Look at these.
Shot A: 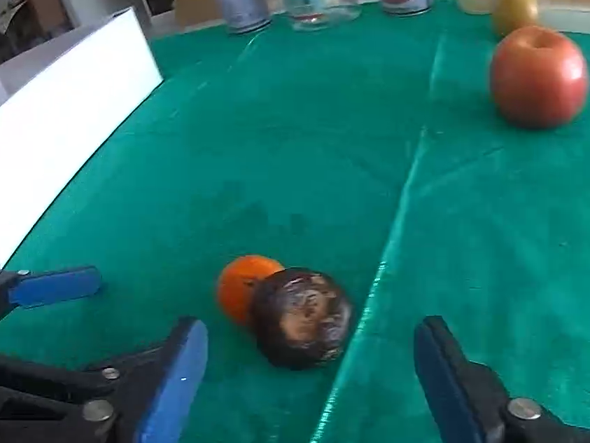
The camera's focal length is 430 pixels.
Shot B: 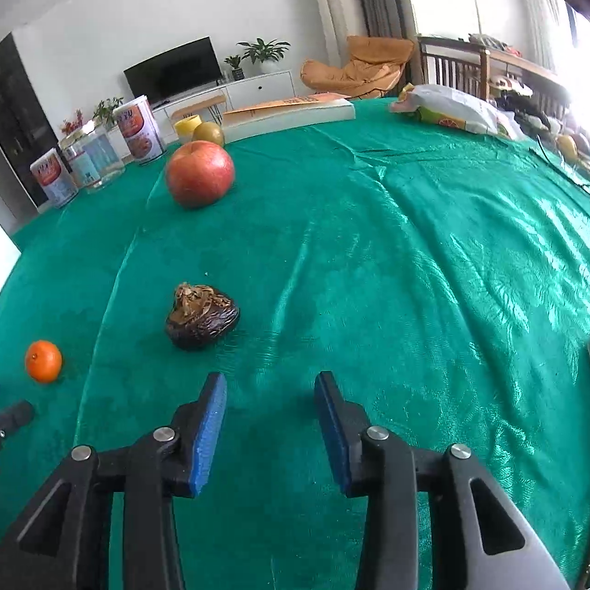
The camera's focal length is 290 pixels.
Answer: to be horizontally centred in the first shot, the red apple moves left.
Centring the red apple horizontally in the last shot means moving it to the right.
